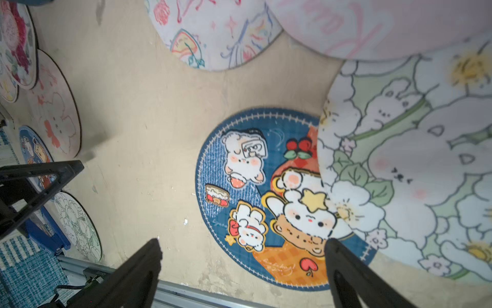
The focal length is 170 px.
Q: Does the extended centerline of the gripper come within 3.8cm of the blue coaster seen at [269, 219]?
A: No.
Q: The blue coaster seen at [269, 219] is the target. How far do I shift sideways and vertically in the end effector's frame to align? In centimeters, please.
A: 3cm to the right; 5cm down.
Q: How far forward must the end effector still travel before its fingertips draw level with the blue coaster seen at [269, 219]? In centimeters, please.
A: 7cm.
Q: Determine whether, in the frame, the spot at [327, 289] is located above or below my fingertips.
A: Below.
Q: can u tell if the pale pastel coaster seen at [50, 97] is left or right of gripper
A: Left.
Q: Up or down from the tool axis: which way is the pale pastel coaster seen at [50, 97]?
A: Up.
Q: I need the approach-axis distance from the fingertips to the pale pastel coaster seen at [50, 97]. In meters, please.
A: 0.25m.
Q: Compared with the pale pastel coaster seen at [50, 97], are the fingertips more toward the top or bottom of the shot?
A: Bottom.
